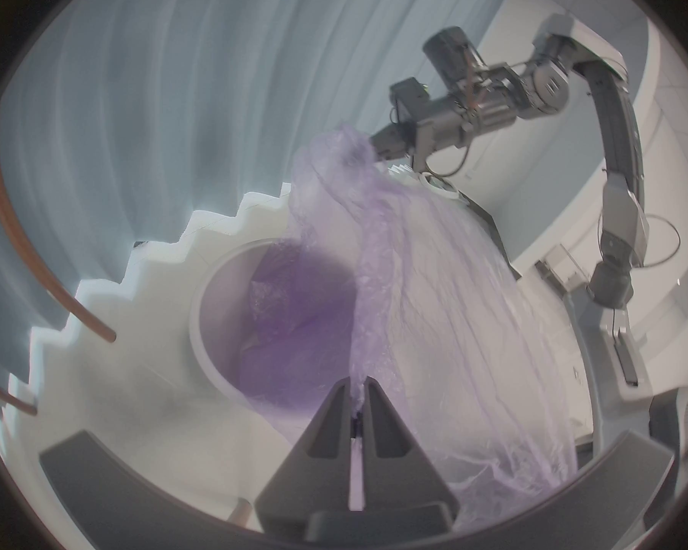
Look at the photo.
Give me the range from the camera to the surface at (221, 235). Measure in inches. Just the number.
21.9
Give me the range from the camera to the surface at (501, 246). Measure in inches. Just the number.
50.9
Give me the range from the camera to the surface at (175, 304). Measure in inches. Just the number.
14.8
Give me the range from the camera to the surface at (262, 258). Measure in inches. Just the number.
10.7
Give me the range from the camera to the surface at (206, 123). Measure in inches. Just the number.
13.7
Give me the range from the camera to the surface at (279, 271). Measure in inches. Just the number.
11.2
